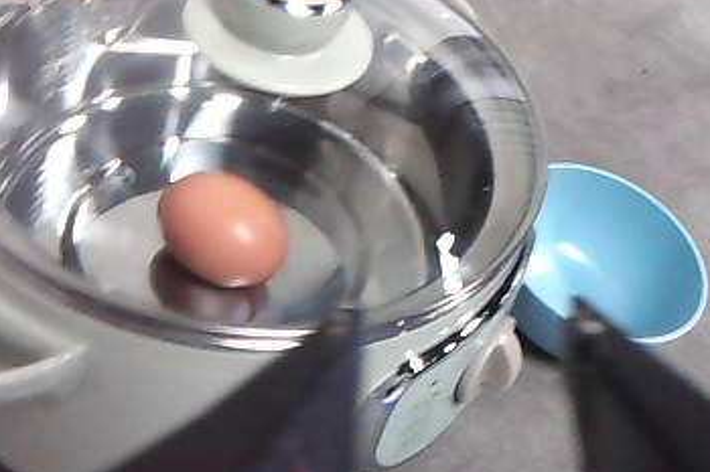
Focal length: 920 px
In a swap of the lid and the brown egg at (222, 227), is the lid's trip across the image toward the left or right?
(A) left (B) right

(B)

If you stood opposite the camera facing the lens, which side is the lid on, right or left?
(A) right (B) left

(A)

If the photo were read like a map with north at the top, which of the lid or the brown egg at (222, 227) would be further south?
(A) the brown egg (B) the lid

(A)

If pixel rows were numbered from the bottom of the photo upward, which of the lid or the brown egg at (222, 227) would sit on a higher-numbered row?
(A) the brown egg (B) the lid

(B)

